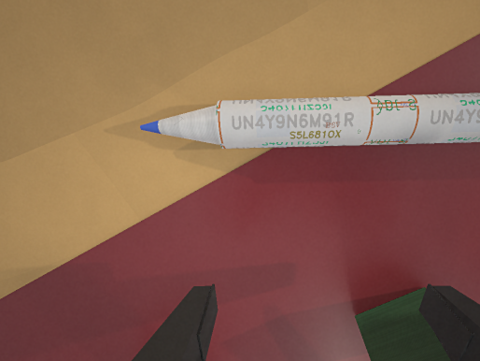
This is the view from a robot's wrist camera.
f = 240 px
Q1. How far does the arm still need to advance before the fingertips are even with the marker?
A1. Around 0.010 m to go.

Q2. Tell me whether the marker is left or right of the end effector.
A2. Easy: right.

Q3. is the spot at (150, 317) more right than the gripper fingers
A3. no

Q4. How far forward along the tool axis does the spot at (150, 317) sit relative to the gripper's fingertips?
A4. 0.033 m or so.

Q5. how do i move the hand so it points straight at the spot at (179, 200), left/right and up/down
A5. 0.063 m left and 0.031 m up.

Q6. Horizontal and vertical move so the jaws point at the spot at (476, 219)?
A6. 0.080 m right and 0.022 m up in the gripper's own frame.

Q7. in gripper-cam coordinates, is the marker an up move or a down move?
A7. Shift up, then it points at the marker.

